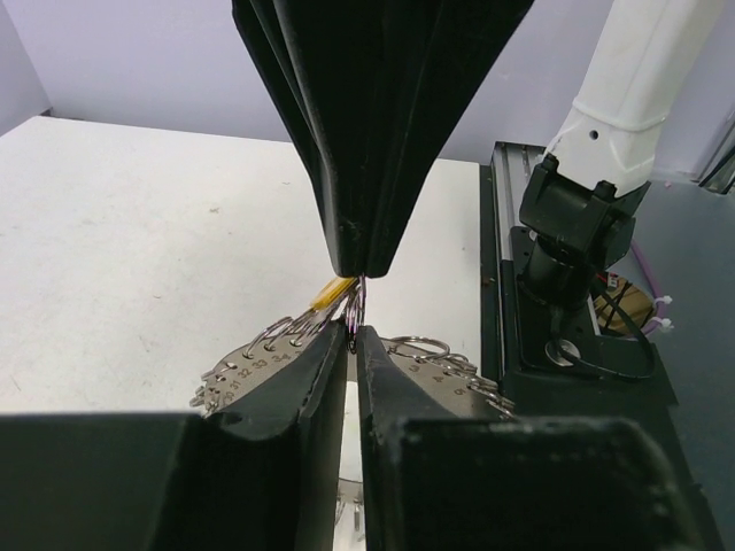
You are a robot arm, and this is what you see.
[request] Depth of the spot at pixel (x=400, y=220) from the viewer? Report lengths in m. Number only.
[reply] 0.109
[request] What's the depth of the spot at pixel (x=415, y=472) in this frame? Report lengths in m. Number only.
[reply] 0.031
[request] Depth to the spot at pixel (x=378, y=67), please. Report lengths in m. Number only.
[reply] 0.076
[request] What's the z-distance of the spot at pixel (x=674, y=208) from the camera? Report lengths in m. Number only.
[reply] 0.575
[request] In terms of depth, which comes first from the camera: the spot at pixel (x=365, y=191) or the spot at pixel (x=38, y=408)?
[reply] spot at pixel (x=365, y=191)
